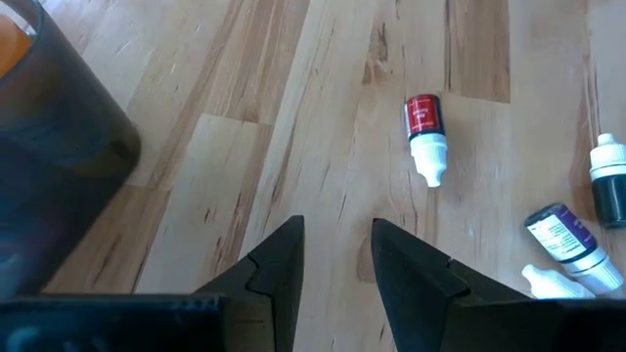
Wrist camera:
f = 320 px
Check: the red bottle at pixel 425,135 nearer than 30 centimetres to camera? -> yep
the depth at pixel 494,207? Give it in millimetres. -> 163 millimetres
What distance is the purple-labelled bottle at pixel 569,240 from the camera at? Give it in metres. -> 0.141 metres
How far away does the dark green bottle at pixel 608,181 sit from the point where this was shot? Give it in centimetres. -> 15.4 centimetres
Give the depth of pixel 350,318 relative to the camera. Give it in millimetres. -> 145 millimetres
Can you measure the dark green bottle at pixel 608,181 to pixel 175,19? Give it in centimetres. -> 26.6 centimetres
